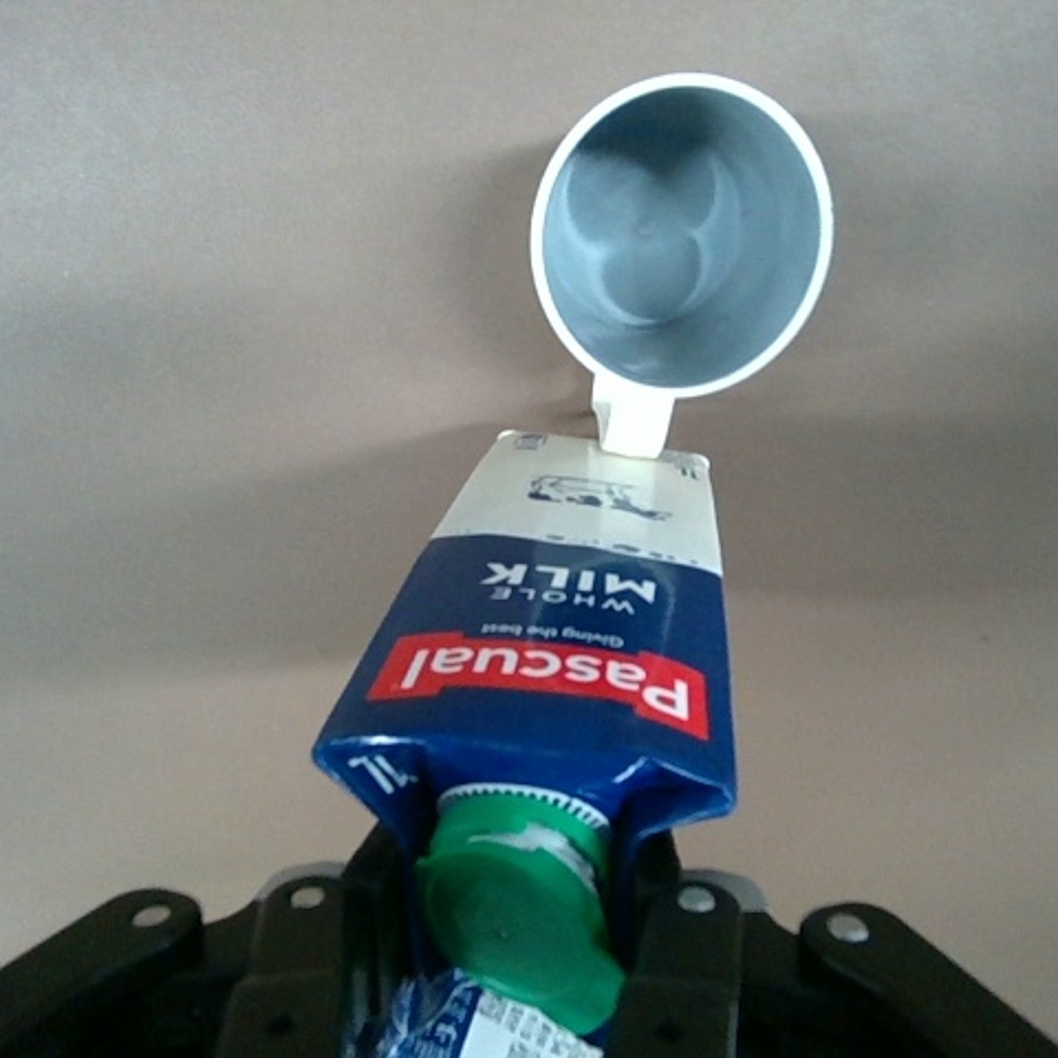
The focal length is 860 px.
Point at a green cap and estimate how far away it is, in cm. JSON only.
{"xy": [514, 865], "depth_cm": 12.0}
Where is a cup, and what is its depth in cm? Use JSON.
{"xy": [679, 219], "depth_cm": 30.0}
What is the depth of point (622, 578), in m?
0.171
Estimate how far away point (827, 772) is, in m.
0.416
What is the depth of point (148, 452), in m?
0.344
